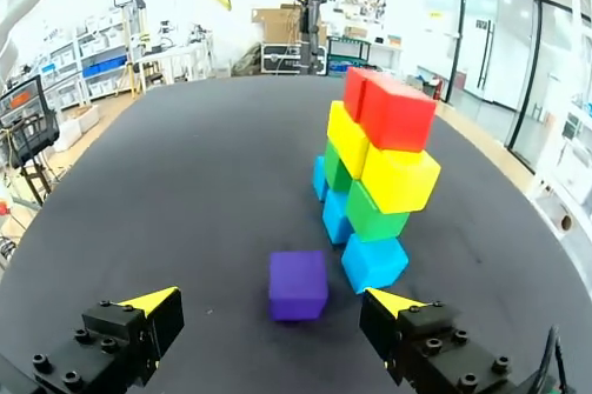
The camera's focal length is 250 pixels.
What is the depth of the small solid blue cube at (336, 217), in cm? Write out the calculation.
Physical size ≈ 3.9 cm
Edges: (333, 190), (340, 244)
Apparent size = √((340 - 333)² + (244 - 190)²) = 54 px
Distance from the camera = focal length × physical size / apparent size = 250 × 3.9 / 54 = 18.1 cm
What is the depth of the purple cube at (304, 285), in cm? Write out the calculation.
Physical size ≈ 3.0 cm
Edges: (269, 287), (327, 285)
Apparent size = √((327 - 269)² + (287 - 285)²) = 58 px
Distance from the camera = focal length × physical size / apparent size = 250 × 3.0 / 58 = 12.9 cm
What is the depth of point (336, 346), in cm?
12.5
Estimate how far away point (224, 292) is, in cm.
15.1
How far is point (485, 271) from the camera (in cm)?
15.6
